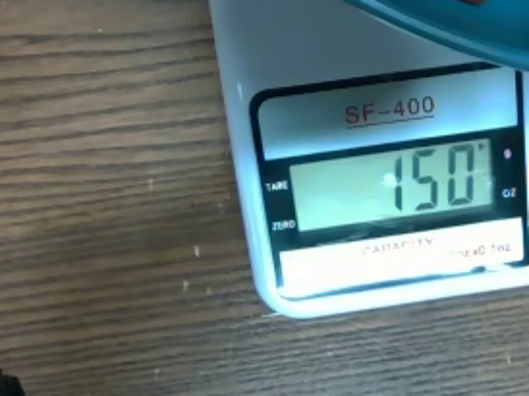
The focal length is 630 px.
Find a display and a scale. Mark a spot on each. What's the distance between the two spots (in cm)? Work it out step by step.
Display: pixel (396, 184), depth ≈ 16.2 cm
Scale: pixel (450, 174), depth ≈ 16.3 cm
Gap across the image ≈ 1.4 cm
Depth gap = 16.3 − 16.2 = 0.1 cm
Distance = √(gap across the image² + depth gap²) = √(1.4² + 0.1²) = 1.4 cm
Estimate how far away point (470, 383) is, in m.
0.191
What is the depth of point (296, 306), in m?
0.169
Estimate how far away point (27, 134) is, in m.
0.171
